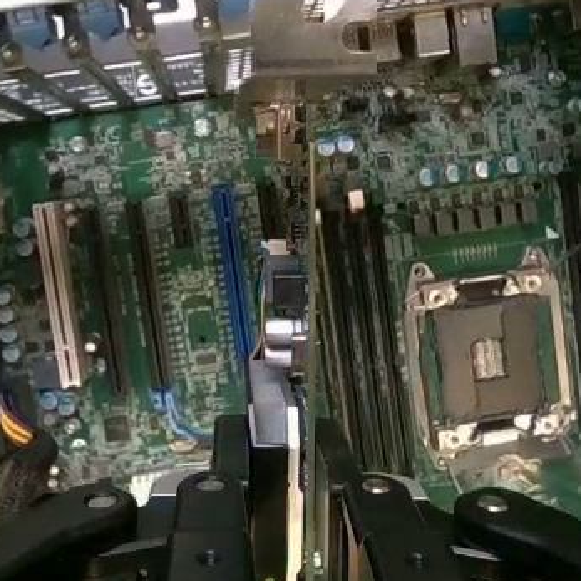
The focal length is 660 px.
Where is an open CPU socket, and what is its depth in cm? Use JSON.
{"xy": [491, 360], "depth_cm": 31.5}
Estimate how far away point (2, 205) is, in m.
0.307
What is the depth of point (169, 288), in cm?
31.3
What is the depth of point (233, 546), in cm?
8.6
